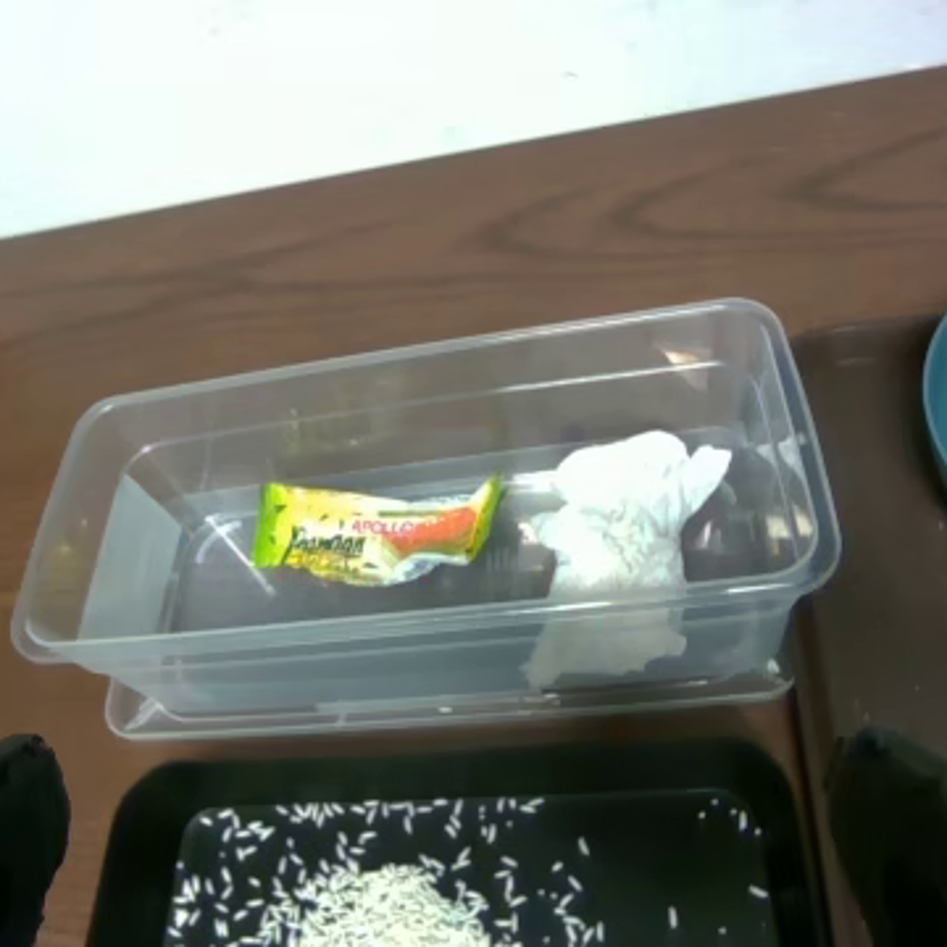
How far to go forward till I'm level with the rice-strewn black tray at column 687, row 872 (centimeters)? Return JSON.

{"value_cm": 15.6}

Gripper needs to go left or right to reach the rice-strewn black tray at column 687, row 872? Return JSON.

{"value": "right"}

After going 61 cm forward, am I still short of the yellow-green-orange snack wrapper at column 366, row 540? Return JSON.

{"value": false}

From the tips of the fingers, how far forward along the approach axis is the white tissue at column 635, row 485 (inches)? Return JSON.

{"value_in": 10.9}

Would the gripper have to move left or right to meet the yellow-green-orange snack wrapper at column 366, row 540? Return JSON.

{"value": "left"}

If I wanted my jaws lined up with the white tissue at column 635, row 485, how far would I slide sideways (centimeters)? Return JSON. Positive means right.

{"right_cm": 8.9}

